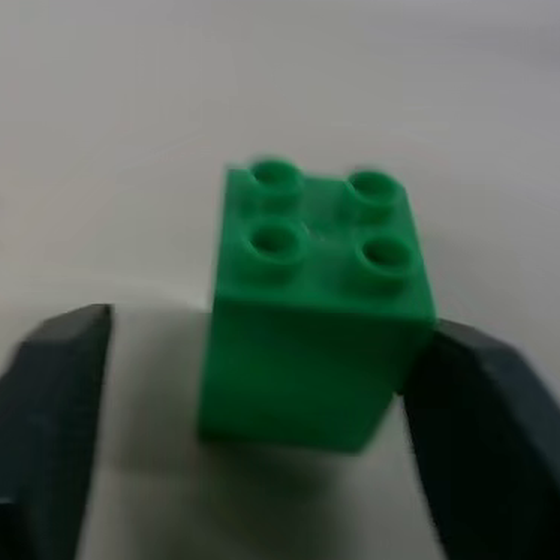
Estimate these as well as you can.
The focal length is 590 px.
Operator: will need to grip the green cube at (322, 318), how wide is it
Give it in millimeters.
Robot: 31
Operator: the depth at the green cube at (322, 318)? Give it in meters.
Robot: 0.082
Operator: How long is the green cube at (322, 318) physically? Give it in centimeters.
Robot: 4.7
